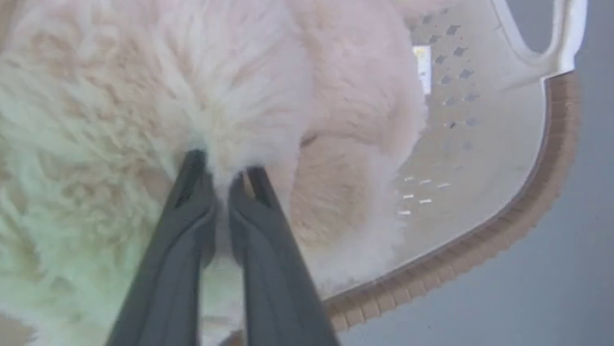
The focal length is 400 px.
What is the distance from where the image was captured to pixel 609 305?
394 mm

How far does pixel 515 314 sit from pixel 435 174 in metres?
0.207

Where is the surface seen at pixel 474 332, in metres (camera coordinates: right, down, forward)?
(0.134, 0.129, 0.365)

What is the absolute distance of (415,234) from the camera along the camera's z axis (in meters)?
0.215

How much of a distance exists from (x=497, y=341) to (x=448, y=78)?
0.809 ft

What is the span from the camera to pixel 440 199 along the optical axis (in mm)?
226

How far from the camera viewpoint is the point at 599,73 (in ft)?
1.319

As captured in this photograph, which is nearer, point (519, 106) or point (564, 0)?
point (564, 0)

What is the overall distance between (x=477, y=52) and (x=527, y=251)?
0.738 feet

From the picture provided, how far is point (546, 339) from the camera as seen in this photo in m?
0.380

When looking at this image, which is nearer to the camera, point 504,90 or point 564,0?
point 564,0

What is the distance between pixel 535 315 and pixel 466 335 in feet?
0.209

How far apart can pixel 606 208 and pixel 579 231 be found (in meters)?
0.035

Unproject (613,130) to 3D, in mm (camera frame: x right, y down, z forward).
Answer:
(278, -40, 402)

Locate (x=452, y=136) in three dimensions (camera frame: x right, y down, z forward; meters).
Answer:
(0.078, -0.021, 0.233)

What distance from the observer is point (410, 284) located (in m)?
0.185

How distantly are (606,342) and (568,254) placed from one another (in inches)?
3.22

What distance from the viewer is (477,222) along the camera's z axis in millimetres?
201

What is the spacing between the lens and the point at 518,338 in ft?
1.226

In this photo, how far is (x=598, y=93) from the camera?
40.0cm
